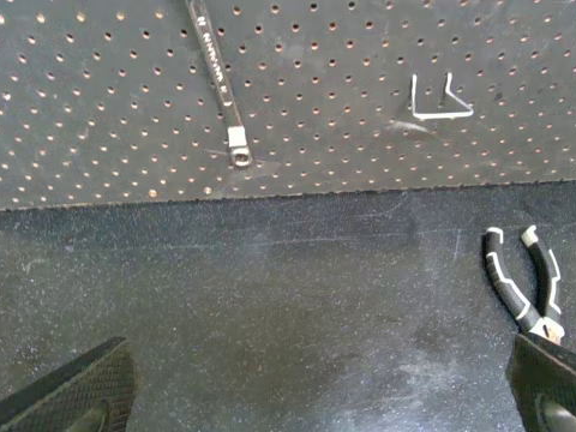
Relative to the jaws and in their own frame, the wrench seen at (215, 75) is 3.5 inches to the left, 1.5 inches up and 9.2 inches forward.
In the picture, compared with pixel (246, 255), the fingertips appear lower.
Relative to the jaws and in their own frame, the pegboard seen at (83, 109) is 7.7 inches to the left, 0.5 inches up and 9.0 inches forward.
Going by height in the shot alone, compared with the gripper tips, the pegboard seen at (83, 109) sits higher.
